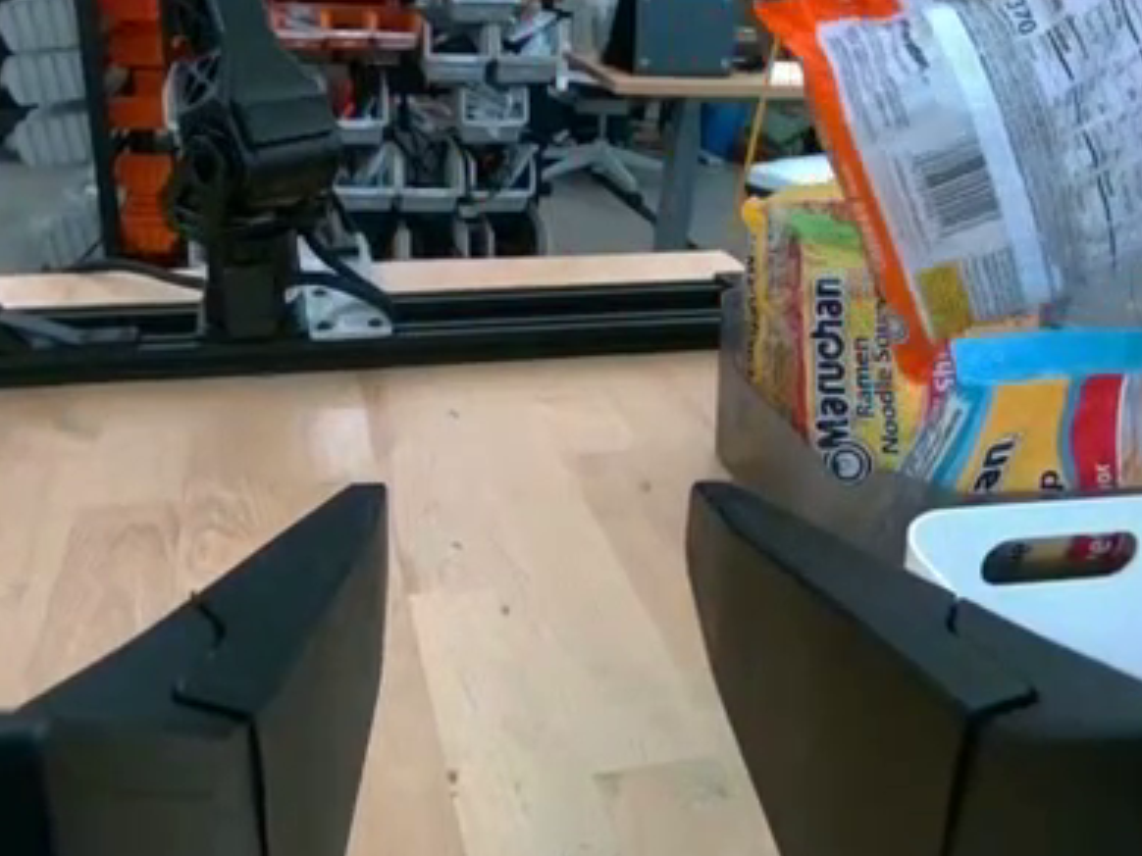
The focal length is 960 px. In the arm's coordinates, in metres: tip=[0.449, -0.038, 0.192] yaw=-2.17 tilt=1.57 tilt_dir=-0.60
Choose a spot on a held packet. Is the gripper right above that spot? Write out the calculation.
Held packet: pixel (999, 72)
Going straight down, the gripper lands: below the picture
Offset right in the picture ≈ 0.170 m
Offset up in the picture ≈ 0.224 m
Picture right, in the arm's axes = (cos(yaw), sin(yaw)) = (cos(-2.17), sin(-2.17)) = (-0.564, -0.826)
Picture up, in the arm's axes = (-sin(yaw), cos(yaw)) = (0.826, -0.564)
Move = offset right × picture right + offset up × picture up = 0.170 × (-0.564, -0.826) + 0.224 × (0.826, -0.564) = (0.089, -0.267) m
New position = tip + move = (0.449, -0.038) + (0.089, -0.267) = (0.538, -0.305) m
Length of the move = √(0.089² + (-0.267)²) = 0.281 m
Lined up (within 0.02 m)? 0.281 ≥ 0.02, so no
